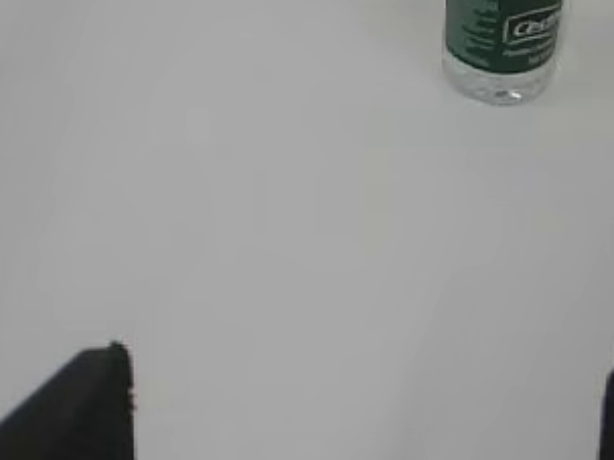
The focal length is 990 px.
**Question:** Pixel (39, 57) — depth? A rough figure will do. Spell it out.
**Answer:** fifty-six centimetres

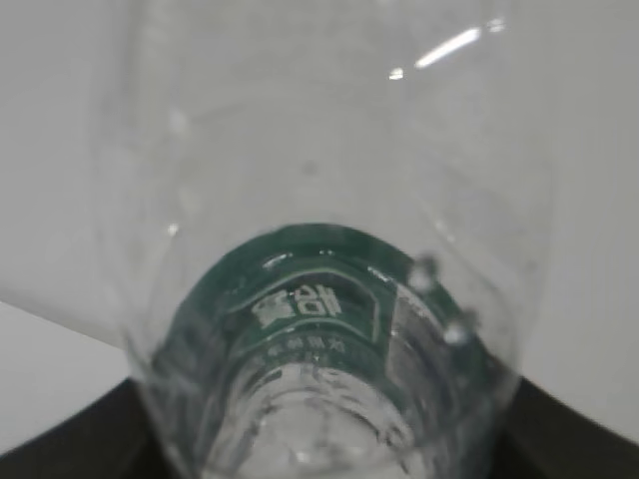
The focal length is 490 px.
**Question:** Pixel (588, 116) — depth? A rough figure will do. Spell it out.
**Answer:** thirty-seven centimetres

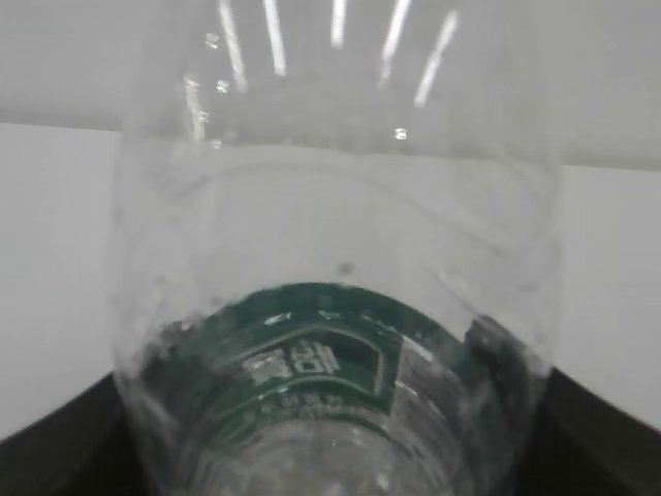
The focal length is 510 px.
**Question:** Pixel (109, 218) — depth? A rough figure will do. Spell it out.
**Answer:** twenty-seven centimetres

